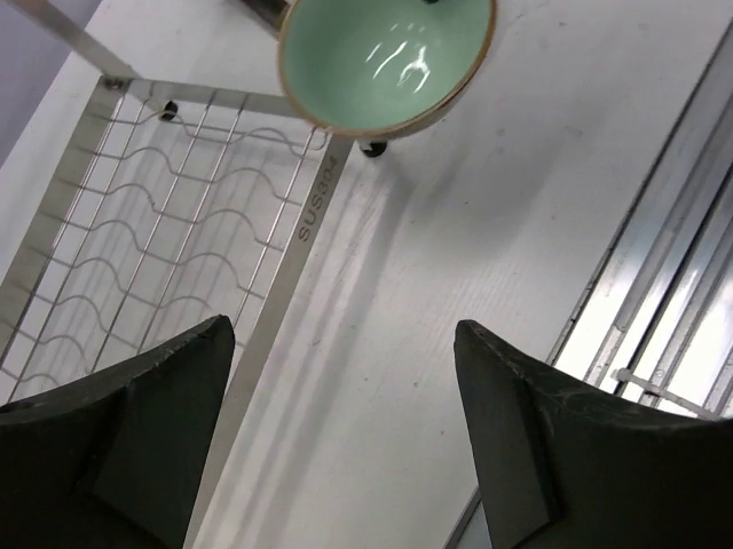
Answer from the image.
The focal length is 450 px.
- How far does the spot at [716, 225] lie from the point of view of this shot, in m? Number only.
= 0.284
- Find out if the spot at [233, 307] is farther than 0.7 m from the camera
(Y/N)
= N.
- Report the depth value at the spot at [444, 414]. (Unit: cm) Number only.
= 31.4
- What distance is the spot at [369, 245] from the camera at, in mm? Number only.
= 366
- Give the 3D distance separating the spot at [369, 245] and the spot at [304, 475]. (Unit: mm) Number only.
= 186
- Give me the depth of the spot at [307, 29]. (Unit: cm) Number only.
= 26.0
